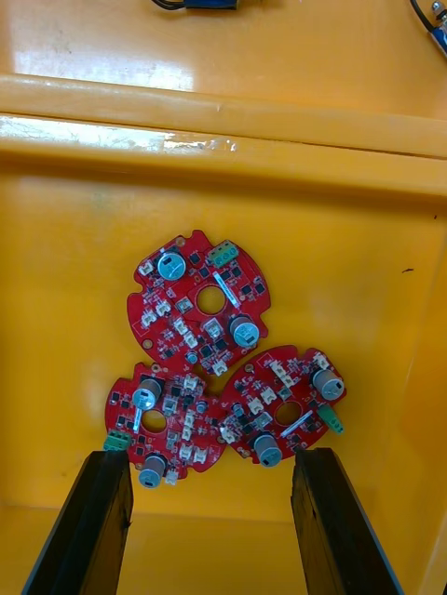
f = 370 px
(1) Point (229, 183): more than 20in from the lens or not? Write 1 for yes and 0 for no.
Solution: 0
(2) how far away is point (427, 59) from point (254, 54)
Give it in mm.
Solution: approx 99mm
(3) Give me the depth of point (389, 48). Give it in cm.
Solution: It's about 20.4cm away.
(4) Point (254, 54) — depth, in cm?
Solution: It's about 20.5cm away.
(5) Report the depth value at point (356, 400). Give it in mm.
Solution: Point (356, 400) sits about 269mm away.
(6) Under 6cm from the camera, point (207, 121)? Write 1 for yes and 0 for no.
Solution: 0
